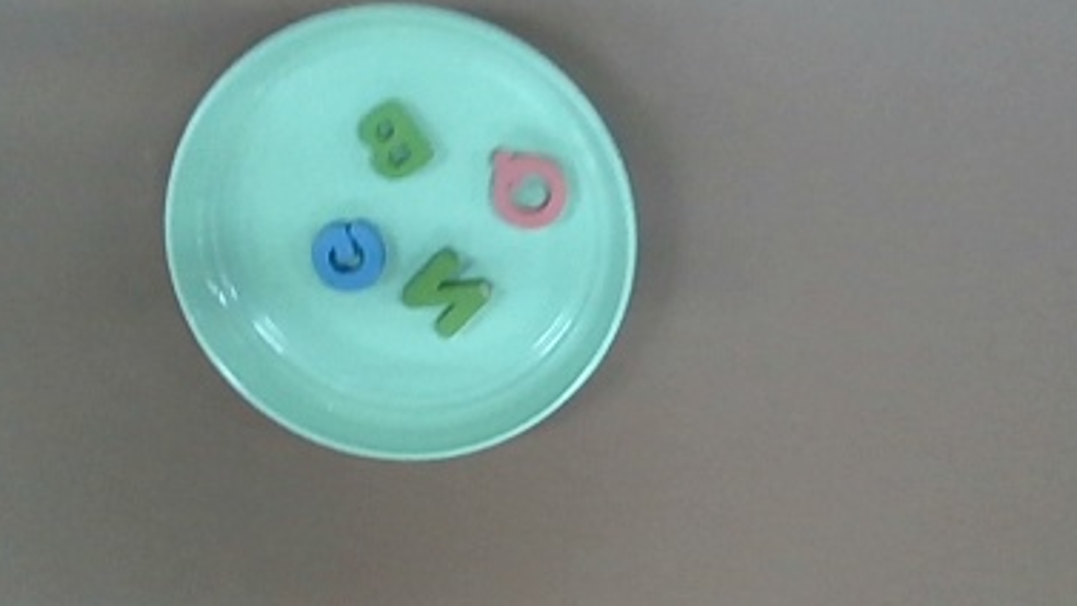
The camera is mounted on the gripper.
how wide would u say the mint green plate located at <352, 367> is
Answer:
Close to 7.8 in.
